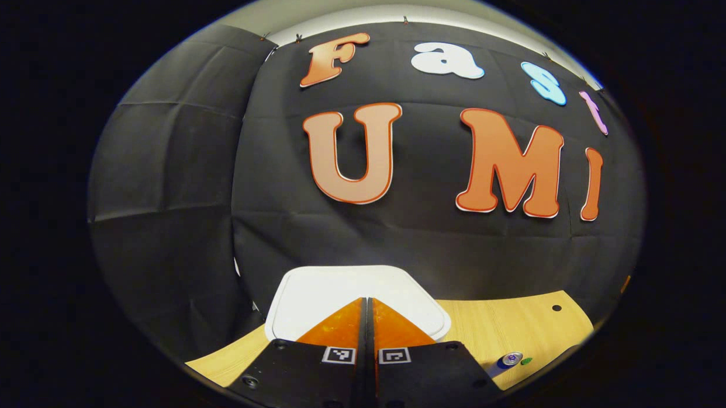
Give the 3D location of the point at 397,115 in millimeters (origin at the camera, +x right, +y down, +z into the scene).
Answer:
(96, -279, 461)

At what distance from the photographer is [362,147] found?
558mm

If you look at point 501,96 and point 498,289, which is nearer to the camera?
point 501,96

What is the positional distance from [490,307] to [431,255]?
37.7 cm

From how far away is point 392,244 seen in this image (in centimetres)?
58.2

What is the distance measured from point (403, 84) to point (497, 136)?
1.134 feet

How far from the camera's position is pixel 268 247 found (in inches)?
26.96

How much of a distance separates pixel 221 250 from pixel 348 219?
1.797ft

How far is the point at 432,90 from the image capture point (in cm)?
45.3

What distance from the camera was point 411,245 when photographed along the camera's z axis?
0.56m

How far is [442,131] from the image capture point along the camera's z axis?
0.46m

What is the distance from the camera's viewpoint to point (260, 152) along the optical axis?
635 mm

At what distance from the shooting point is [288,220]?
661mm

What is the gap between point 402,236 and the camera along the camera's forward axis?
1.848 ft

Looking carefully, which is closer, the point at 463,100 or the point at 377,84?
the point at 463,100

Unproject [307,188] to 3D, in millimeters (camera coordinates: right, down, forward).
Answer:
(-198, -62, 646)

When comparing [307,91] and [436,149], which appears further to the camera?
[307,91]

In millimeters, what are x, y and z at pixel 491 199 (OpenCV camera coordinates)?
(369, -16, 446)

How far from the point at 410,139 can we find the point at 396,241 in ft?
1.17

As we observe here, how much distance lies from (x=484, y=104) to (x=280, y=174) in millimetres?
756

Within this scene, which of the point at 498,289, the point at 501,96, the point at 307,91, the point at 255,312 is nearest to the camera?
the point at 501,96

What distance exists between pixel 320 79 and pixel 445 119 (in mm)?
509

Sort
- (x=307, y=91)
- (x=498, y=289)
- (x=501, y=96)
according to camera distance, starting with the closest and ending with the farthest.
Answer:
(x=501, y=96) → (x=498, y=289) → (x=307, y=91)
